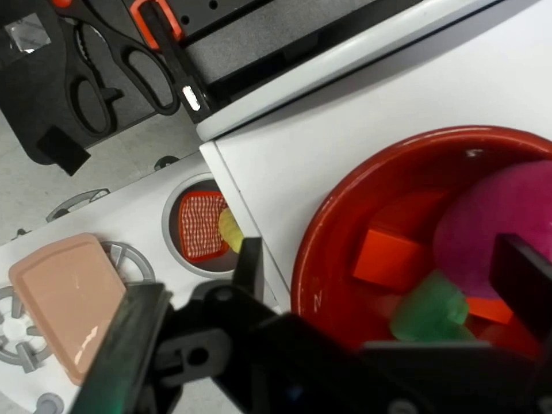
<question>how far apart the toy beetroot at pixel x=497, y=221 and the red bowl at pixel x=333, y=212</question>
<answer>7.1 centimeters.</answer>
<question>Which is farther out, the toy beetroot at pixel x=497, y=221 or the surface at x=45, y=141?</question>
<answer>The surface at x=45, y=141.</answer>
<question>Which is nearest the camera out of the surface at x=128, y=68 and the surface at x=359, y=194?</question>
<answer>The surface at x=359, y=194.</answer>
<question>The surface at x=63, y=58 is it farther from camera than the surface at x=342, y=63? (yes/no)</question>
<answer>Yes.</answer>
